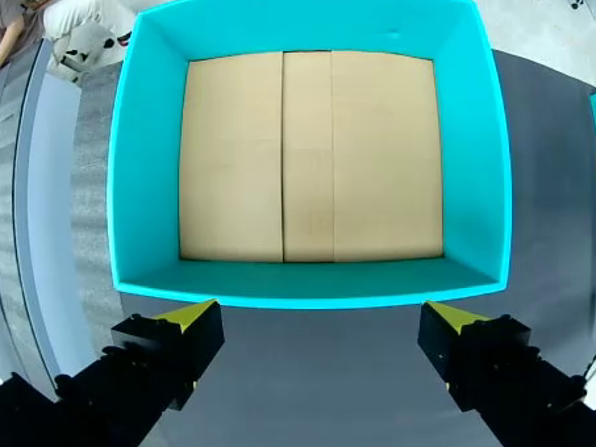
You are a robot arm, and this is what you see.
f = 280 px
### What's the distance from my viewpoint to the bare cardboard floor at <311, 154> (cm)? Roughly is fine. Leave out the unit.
34

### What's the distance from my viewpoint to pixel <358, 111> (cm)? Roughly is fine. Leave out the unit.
33

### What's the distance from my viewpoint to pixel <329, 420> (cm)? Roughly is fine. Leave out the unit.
37

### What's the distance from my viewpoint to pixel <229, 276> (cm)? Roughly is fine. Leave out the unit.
28

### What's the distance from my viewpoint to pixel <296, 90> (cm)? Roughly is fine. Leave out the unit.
33

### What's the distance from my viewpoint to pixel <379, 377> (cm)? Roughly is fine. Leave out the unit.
36

